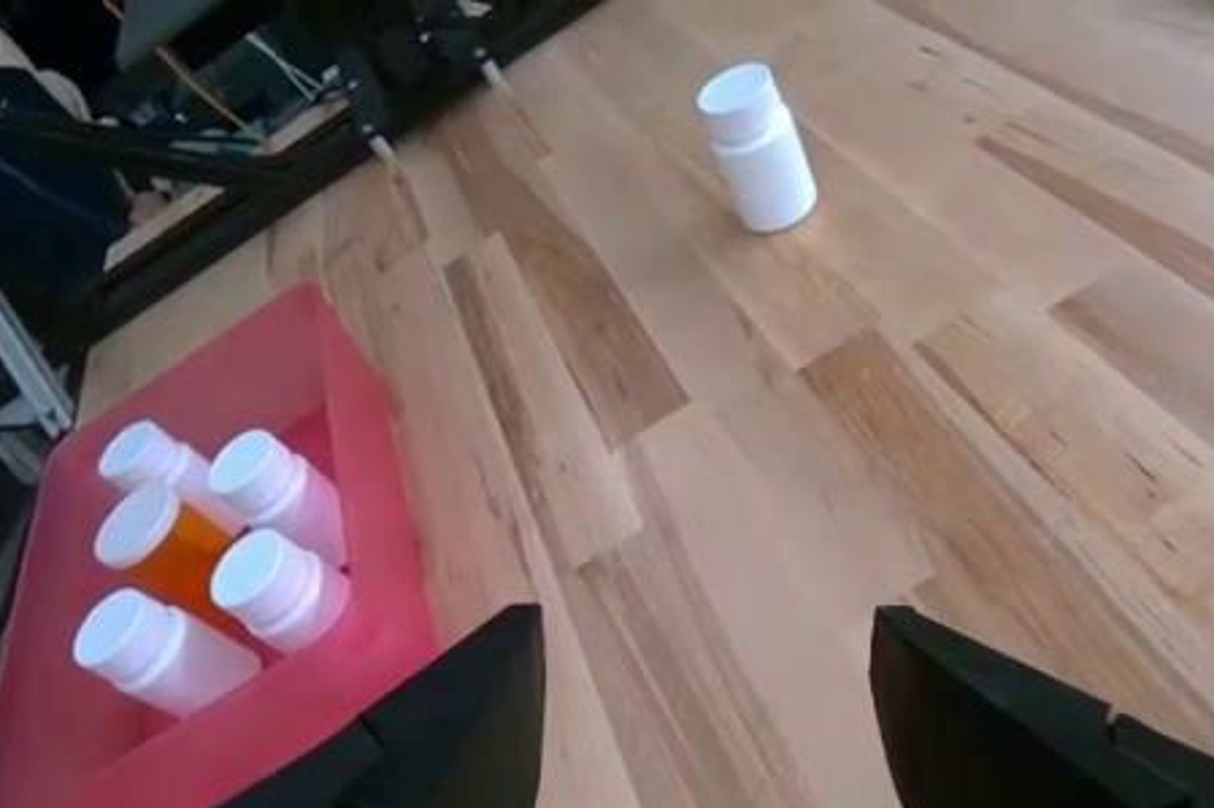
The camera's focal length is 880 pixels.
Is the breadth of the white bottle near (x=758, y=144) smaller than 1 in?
No
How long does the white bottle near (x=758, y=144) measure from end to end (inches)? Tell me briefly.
About 3.0 in.
